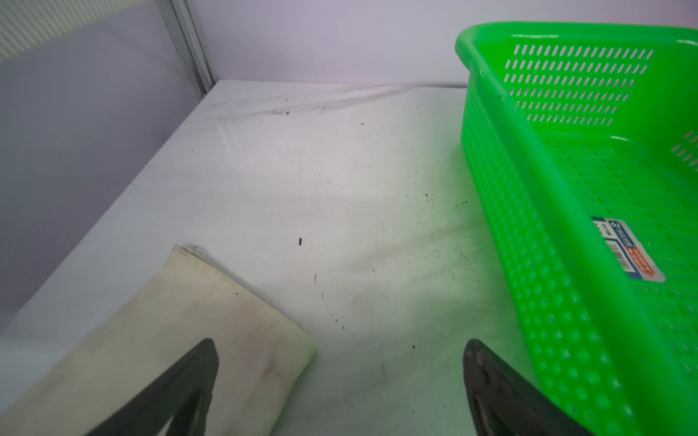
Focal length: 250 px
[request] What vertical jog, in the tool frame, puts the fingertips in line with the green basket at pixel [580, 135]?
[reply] up: 3.8 cm
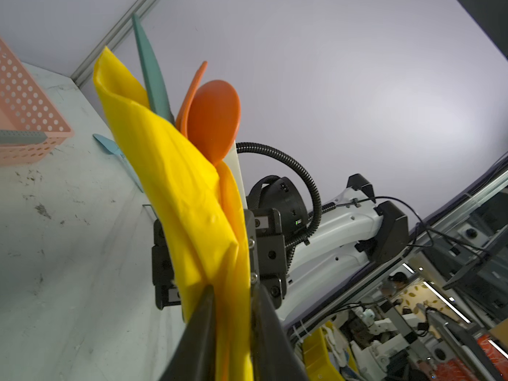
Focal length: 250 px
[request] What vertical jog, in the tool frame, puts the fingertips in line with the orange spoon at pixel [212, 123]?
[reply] up: 4.9 cm
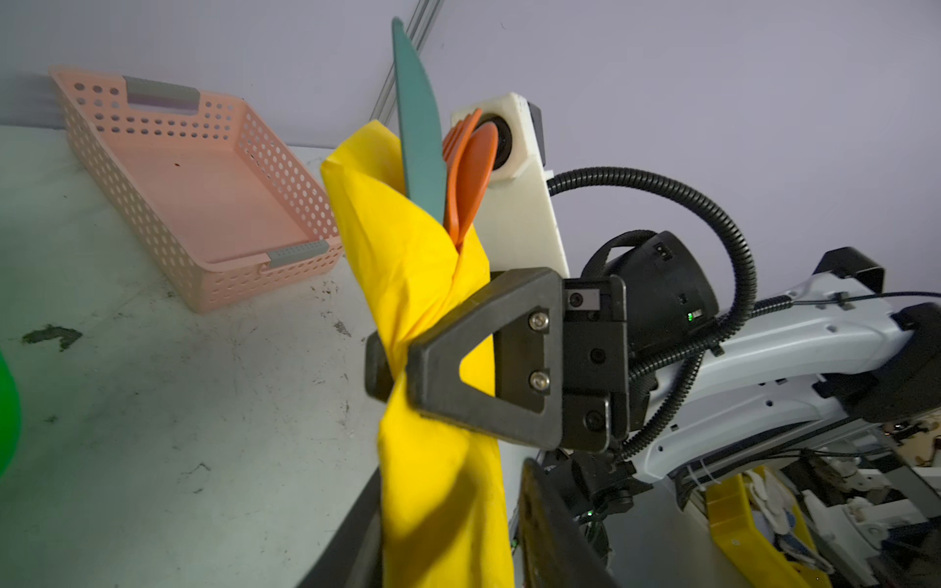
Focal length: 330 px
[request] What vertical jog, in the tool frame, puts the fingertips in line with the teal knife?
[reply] up: 8.5 cm
